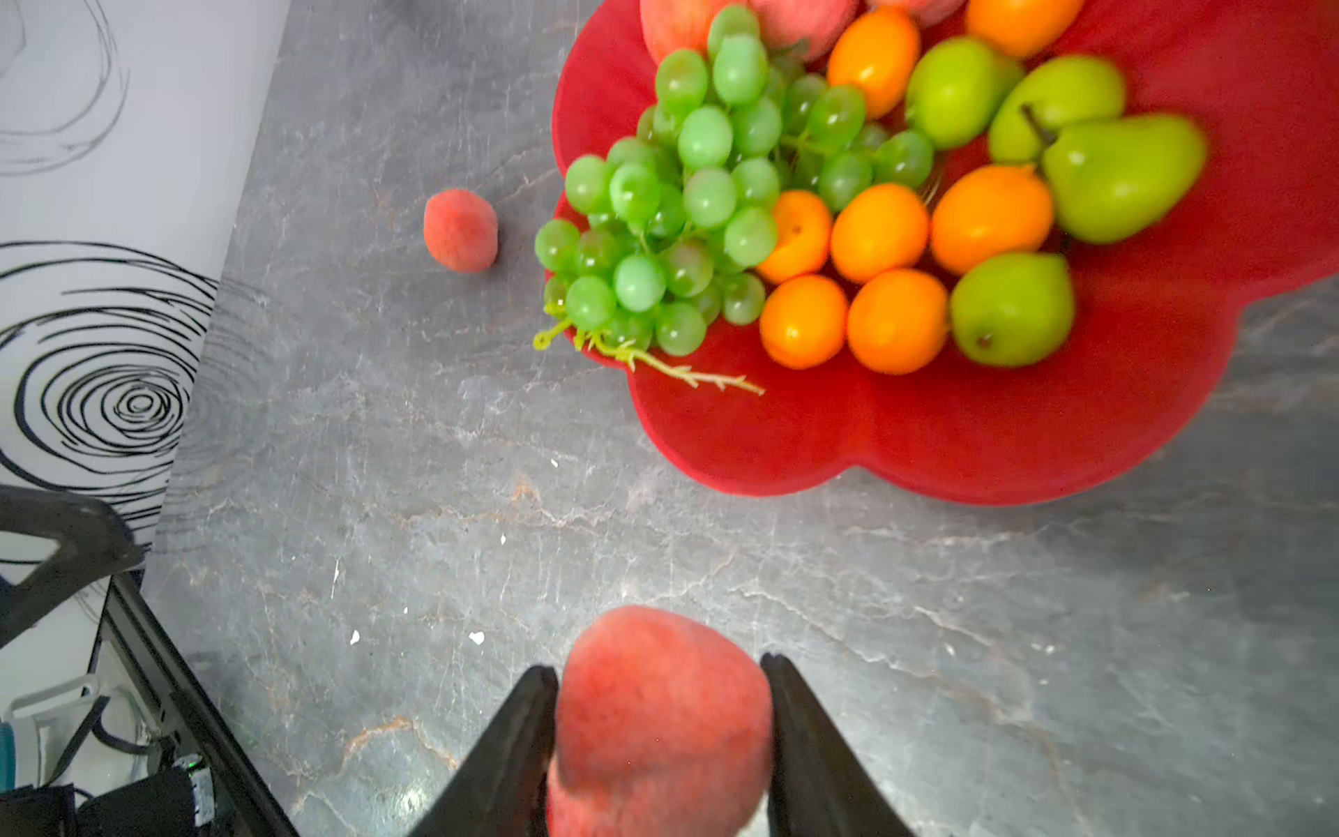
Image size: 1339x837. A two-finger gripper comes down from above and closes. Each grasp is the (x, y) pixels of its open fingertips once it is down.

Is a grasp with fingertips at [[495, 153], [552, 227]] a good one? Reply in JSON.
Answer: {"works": false, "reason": "misses"}

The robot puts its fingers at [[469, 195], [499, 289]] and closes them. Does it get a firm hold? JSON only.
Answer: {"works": true}

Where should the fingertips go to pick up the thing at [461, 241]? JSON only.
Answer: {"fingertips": [[451, 311], [515, 172]]}

